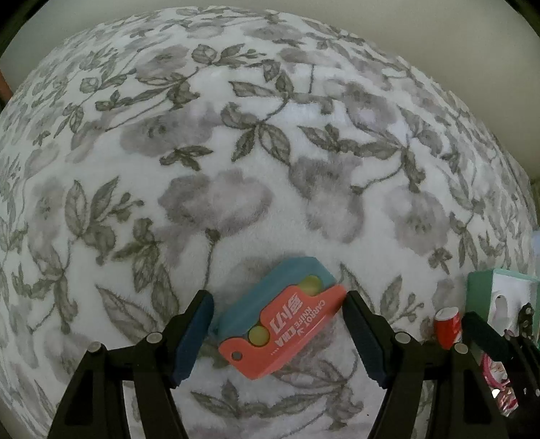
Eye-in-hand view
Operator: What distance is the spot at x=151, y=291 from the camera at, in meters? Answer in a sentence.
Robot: The z-distance from the camera to the spot at x=151, y=291 is 0.112 meters.
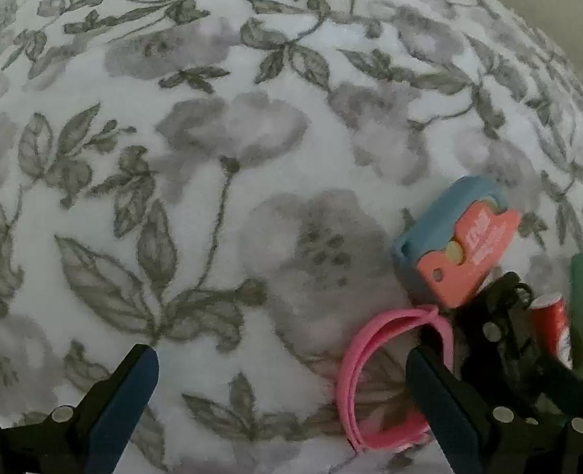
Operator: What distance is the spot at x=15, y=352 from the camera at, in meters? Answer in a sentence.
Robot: The z-distance from the camera to the spot at x=15, y=352 is 0.100 meters.
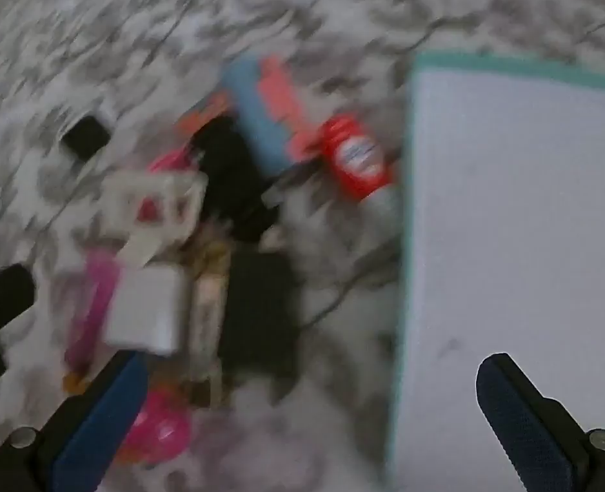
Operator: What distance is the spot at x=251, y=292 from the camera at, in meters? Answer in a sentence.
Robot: The z-distance from the camera to the spot at x=251, y=292 is 0.154 meters.
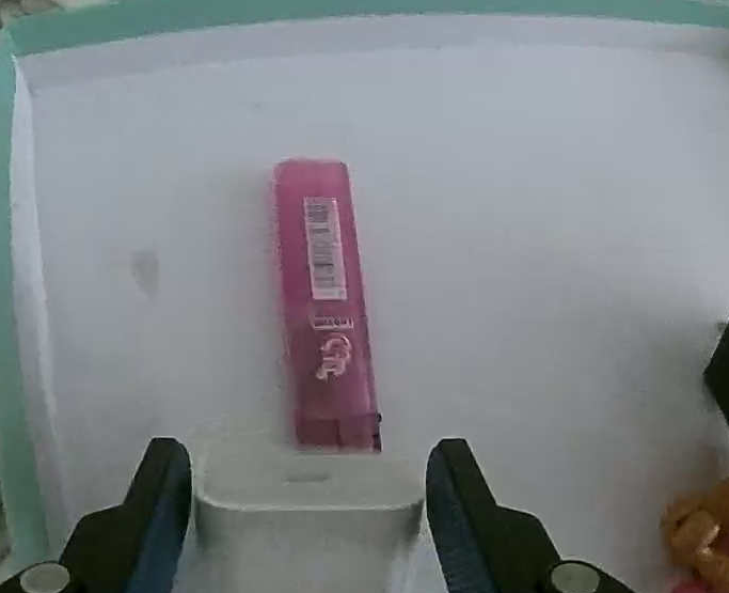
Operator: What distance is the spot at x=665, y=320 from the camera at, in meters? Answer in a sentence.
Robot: The z-distance from the camera to the spot at x=665, y=320 is 0.186 meters.
